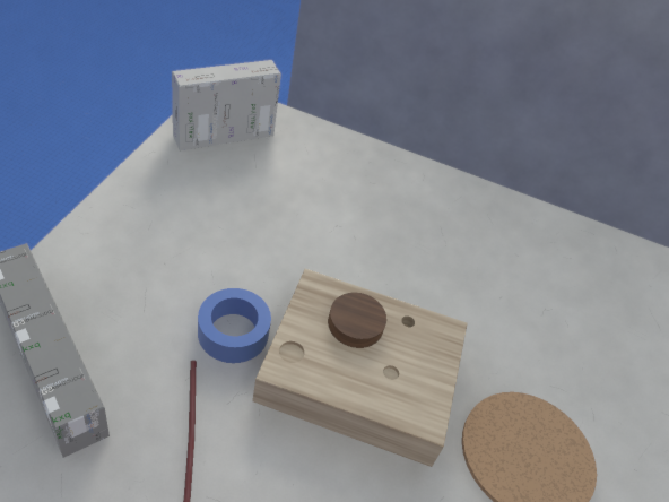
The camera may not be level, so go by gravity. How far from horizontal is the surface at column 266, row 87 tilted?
~90 degrees.
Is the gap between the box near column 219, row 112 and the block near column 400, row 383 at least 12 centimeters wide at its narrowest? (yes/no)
Yes.
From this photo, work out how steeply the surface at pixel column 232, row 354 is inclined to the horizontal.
~90 degrees.
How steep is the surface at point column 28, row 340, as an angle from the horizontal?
~0 degrees.
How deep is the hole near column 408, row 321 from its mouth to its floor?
~1 centimeter.
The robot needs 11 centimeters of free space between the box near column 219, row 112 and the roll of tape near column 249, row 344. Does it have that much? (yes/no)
Yes.
